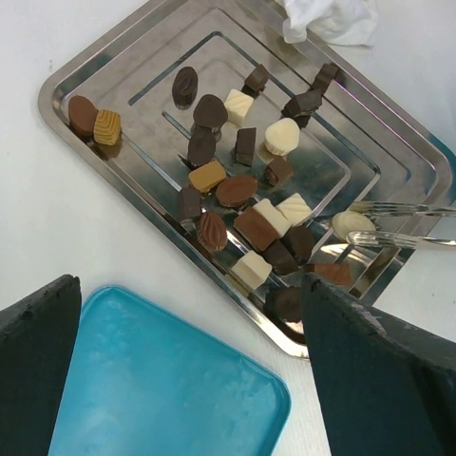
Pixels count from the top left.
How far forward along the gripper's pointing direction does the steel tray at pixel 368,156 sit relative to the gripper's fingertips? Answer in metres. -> 0.225
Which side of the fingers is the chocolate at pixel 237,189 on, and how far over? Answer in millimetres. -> right: 40
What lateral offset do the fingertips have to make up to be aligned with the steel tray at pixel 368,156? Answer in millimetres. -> right: 172
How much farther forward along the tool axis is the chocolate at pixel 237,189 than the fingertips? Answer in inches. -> 6.8
